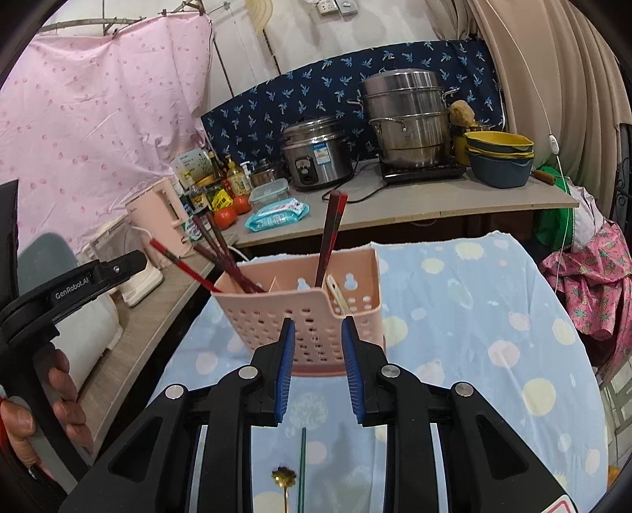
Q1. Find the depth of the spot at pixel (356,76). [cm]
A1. I'd estimate 79.5 cm.

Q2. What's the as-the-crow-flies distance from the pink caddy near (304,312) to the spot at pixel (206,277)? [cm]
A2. It's about 42.5 cm.

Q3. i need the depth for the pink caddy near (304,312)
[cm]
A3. Roughly 24.3 cm from the viewpoint.

